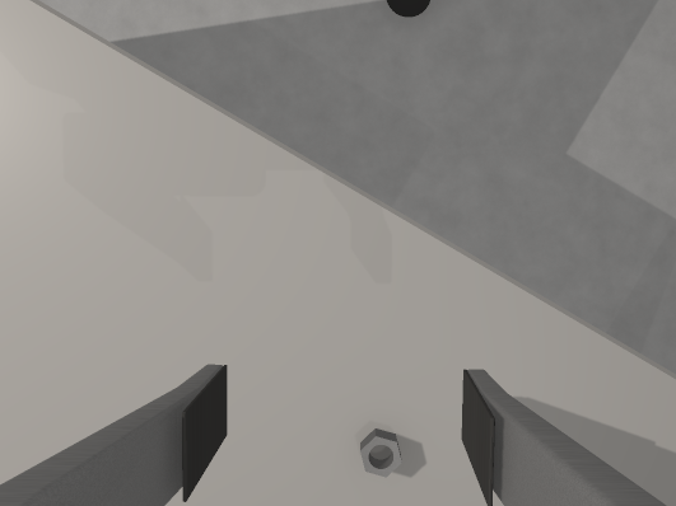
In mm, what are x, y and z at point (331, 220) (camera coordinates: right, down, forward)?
(-3, -14, 226)

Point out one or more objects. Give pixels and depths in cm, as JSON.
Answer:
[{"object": "nut", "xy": [381, 464], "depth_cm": 22.9}]

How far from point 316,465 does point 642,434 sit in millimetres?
144

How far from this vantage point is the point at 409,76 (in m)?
1.023

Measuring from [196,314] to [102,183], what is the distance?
6.9 cm

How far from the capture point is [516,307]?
22.5cm

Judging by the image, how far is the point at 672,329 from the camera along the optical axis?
3.411 ft

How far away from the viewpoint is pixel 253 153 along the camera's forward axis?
0.225m

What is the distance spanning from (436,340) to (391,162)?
0.843 metres

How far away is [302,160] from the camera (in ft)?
0.736

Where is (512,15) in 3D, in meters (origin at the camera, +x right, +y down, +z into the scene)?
(0.344, -0.468, 1.003)

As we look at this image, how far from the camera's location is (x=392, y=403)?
23.1 cm

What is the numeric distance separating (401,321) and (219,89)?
928 mm

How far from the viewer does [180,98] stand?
22.5 centimetres

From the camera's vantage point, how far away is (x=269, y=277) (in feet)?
0.752
